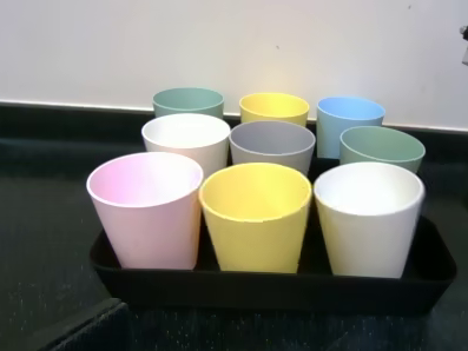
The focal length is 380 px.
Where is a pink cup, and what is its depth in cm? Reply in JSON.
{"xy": [142, 187], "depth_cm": 29.4}
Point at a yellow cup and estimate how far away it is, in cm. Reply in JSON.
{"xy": [255, 194], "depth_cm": 30.6}
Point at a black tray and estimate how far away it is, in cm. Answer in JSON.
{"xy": [204, 287], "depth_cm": 27.6}
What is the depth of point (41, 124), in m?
0.512
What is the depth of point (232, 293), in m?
0.281
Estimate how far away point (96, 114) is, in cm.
50.7
